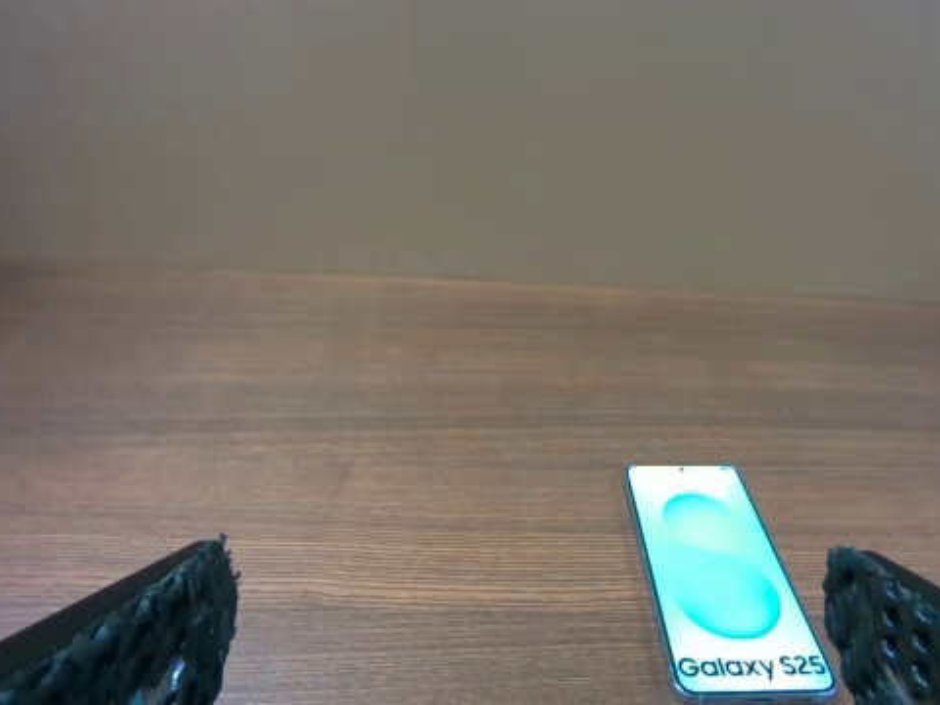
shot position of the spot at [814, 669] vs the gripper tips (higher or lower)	lower
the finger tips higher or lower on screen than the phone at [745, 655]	higher
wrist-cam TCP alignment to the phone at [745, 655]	3.5 inches right, 6.6 inches down
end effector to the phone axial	4.7 inches
